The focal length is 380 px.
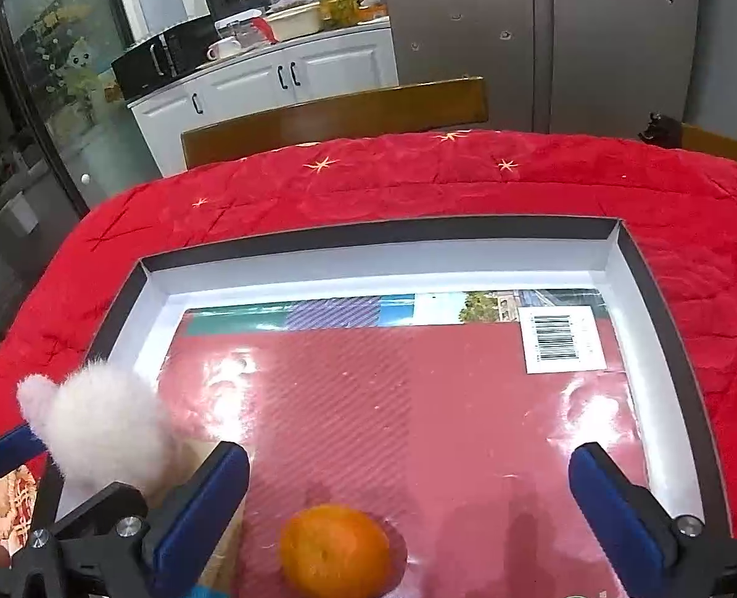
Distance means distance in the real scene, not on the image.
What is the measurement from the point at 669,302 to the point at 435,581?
0.197m

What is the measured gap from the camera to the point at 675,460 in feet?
0.347

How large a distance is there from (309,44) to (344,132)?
103.5cm

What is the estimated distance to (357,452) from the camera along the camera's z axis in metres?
0.151

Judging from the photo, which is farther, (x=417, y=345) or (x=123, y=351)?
(x=123, y=351)

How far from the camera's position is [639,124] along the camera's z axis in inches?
33.03

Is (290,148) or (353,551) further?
(290,148)

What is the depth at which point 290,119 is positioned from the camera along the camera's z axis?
546 mm

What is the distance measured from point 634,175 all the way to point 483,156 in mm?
138

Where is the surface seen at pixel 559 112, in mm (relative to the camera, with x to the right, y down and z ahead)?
(530, -560, 907)

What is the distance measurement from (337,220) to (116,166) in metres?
1.937

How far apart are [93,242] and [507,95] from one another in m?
1.033

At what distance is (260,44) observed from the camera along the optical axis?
4.358ft

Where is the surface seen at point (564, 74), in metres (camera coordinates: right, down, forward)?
(0.514, -0.644, 0.816)

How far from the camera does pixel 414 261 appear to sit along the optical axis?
0.209 meters

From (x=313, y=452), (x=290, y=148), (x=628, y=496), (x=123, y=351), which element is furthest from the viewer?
(x=290, y=148)

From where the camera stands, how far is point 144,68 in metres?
1.278

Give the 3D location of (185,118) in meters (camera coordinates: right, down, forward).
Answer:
(-0.875, -0.862, 1.500)

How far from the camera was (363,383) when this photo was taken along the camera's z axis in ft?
0.568

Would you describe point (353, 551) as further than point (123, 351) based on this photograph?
No

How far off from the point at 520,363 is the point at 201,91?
1780mm

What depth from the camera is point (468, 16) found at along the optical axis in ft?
2.531

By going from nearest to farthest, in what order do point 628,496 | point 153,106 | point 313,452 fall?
point 628,496
point 313,452
point 153,106
